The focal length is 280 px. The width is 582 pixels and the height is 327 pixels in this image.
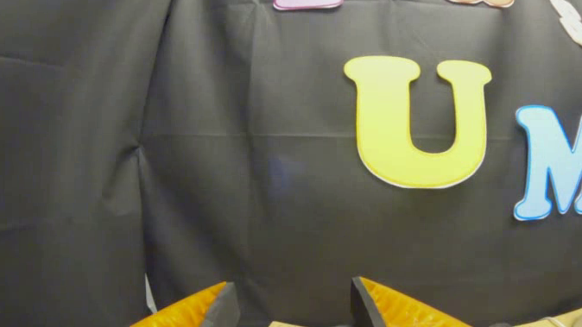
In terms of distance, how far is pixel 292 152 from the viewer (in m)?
0.566

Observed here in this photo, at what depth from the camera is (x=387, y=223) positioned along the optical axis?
1.731 ft

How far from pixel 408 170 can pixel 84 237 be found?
0.722m

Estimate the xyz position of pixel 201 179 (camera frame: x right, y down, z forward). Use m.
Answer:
(-0.204, 0.043, 0.605)

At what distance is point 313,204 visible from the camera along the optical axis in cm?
55.5

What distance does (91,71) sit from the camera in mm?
477

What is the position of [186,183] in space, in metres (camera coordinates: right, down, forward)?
(-0.244, 0.054, 0.613)

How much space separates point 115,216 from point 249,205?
1.096 feet

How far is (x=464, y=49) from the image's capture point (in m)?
0.493

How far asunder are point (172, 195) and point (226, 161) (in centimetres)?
17.6

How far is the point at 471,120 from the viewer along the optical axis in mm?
487

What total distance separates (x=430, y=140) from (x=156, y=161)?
63.5 centimetres

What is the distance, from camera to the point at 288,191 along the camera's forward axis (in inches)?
22.30

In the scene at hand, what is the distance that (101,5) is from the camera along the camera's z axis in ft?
1.479

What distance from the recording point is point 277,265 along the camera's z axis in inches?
22.89

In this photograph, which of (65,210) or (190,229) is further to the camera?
(190,229)

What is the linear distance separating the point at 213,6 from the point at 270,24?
0.205 metres

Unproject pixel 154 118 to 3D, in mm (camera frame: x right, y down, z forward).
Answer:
(-349, -128, 635)

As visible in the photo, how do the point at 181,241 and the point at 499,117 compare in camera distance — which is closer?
the point at 499,117

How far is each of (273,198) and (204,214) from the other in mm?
175
